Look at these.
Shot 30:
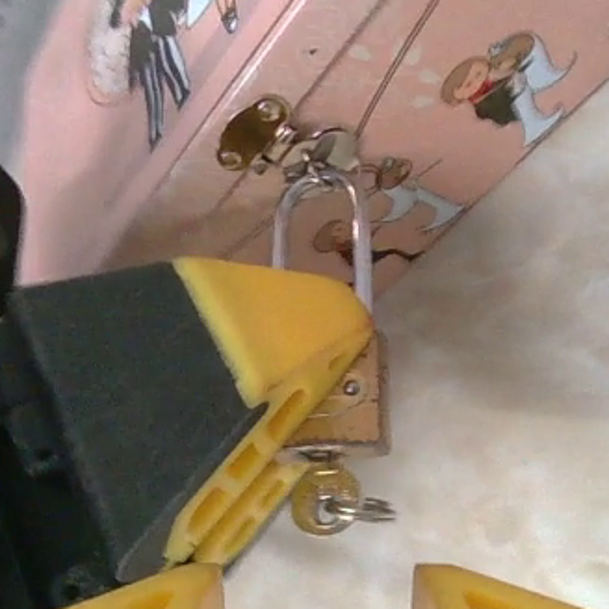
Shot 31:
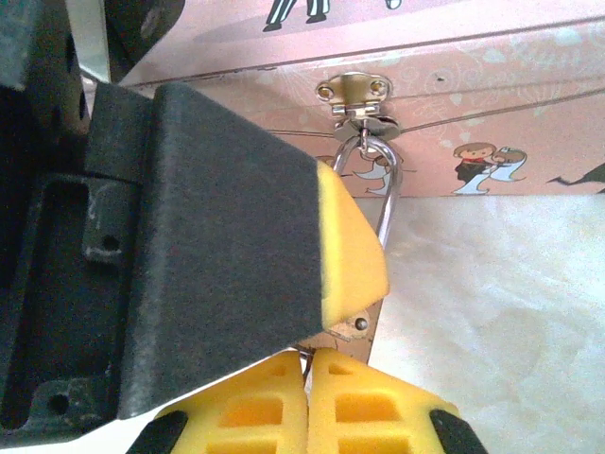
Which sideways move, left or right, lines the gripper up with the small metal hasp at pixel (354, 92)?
right
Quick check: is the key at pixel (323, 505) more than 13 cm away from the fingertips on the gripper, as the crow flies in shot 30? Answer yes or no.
No
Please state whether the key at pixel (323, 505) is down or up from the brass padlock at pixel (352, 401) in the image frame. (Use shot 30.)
down
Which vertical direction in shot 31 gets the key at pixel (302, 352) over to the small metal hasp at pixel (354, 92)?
up
